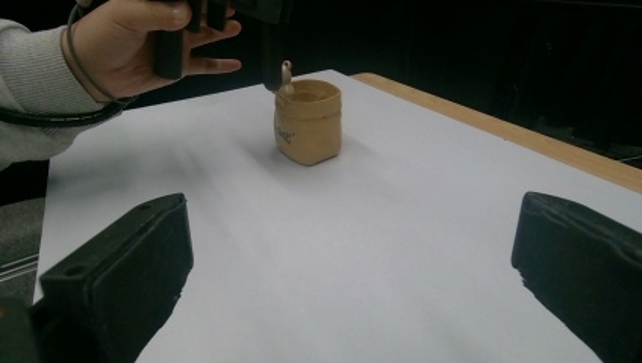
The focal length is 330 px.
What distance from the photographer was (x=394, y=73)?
1.387 meters

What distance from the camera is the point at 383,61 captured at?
130.8 centimetres

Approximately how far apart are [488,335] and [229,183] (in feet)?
0.864

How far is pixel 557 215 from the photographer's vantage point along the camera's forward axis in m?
0.072

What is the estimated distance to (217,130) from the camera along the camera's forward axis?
17.77 inches

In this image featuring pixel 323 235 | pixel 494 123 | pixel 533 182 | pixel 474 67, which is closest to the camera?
pixel 323 235

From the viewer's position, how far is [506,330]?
0.209 meters

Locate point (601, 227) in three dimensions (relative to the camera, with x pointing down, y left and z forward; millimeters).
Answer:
(9, -56, 65)

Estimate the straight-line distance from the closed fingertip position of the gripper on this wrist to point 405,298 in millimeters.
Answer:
147

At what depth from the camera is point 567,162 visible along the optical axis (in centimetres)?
39.9

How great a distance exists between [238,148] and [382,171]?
17.9 cm

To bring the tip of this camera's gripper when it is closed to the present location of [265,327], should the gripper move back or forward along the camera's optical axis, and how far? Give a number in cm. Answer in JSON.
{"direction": "forward", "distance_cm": 10.0}

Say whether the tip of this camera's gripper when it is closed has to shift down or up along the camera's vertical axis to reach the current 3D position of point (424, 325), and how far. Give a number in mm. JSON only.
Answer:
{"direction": "down", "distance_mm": 85}

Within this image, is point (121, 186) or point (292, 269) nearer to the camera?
point (292, 269)

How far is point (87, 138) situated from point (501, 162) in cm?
52.5

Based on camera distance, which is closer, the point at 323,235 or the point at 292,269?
the point at 292,269

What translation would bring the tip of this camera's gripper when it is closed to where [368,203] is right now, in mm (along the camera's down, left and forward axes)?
(12, -38, 204)

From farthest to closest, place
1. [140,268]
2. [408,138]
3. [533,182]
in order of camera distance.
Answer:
[408,138] → [533,182] → [140,268]

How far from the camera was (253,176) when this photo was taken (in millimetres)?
358

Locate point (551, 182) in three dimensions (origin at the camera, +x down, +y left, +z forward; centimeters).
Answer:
(0.0, -24.4, 34.3)

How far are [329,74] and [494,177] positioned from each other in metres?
0.410

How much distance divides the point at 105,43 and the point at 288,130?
0.180m

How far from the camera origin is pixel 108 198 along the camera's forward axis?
0.327 metres

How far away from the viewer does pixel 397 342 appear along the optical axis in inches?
8.00

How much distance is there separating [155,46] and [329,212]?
0.223 m

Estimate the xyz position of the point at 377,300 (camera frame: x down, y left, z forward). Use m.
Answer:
(0.082, -0.040, 0.228)

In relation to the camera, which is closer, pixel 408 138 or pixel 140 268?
pixel 140 268
